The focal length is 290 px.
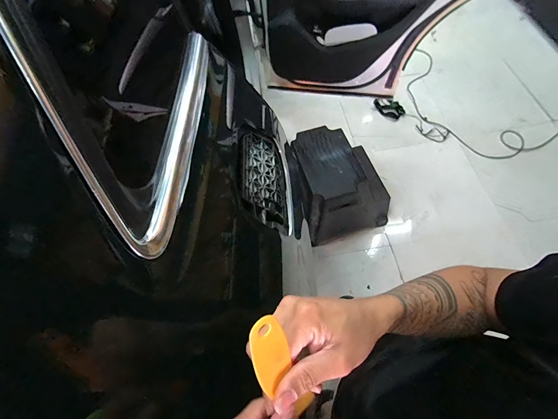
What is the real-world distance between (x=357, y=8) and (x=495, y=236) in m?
1.30

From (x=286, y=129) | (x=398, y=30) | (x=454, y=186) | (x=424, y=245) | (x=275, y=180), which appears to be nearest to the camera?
(x=275, y=180)

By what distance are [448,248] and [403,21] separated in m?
1.08

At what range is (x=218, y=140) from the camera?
438 mm

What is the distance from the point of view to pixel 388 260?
147.7cm

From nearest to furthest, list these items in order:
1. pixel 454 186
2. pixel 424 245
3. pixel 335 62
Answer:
pixel 335 62, pixel 424 245, pixel 454 186

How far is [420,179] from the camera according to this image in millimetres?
1694

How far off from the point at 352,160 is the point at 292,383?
44.86 inches

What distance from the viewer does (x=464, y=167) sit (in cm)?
173.5

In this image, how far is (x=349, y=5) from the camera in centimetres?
109.6

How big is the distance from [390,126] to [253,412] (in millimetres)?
1980

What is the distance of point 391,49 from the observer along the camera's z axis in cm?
127.2

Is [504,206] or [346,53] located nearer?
[346,53]

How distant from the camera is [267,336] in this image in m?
0.19

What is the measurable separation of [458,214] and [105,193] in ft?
5.78

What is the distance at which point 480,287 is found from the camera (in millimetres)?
338

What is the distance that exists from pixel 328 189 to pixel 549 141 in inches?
62.62

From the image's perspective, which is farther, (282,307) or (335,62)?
(335,62)

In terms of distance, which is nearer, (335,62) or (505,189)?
(335,62)

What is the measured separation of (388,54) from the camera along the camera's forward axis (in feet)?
4.27

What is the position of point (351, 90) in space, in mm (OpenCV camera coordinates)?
(396, -648, 1584)

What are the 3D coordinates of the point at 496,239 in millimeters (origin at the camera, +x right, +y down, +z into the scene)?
(1138, 155, 1522)

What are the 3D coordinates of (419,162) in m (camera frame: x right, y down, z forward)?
(0.849, -0.285, 1.760)
